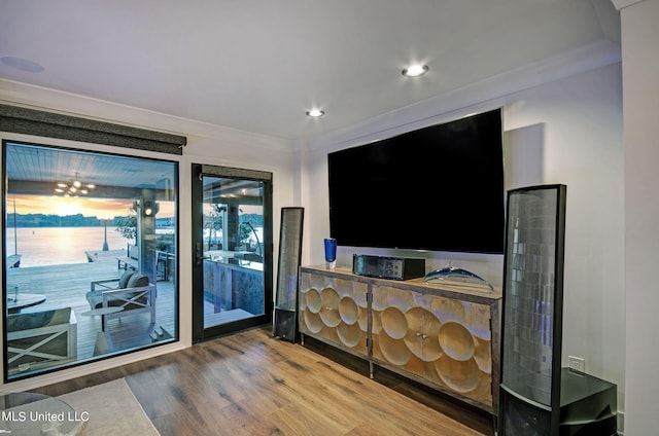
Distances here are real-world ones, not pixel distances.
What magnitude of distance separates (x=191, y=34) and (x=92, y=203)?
2020mm

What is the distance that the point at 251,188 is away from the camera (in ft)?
13.1

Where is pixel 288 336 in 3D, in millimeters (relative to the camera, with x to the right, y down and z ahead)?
(-446, 1303, 3525)

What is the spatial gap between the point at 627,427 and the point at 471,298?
90 centimetres

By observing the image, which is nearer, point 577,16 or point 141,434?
point 577,16

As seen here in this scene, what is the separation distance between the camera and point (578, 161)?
6.84 ft

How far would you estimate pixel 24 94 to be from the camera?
2.48 meters

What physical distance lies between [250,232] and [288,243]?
594 mm

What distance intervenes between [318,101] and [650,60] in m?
2.12

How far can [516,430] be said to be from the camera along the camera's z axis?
69.1 inches

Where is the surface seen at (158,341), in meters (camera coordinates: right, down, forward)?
(-1.75, 1.27, 3.29)

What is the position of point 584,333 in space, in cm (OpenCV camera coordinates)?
(162, 74, 204)

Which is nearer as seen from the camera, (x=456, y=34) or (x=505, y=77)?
(x=456, y=34)

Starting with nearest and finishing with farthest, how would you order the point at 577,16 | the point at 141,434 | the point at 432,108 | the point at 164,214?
1. the point at 577,16
2. the point at 141,434
3. the point at 432,108
4. the point at 164,214

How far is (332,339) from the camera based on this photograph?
3100mm

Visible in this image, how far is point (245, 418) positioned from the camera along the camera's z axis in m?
2.18

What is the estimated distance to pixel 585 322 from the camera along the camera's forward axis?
2.04m

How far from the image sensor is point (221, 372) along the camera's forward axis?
281 cm

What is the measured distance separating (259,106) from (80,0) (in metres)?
1.54

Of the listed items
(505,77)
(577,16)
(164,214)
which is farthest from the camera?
(164,214)

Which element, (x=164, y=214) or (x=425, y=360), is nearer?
(x=425, y=360)

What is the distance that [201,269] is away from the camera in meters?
3.53

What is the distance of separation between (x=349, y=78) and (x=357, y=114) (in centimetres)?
83
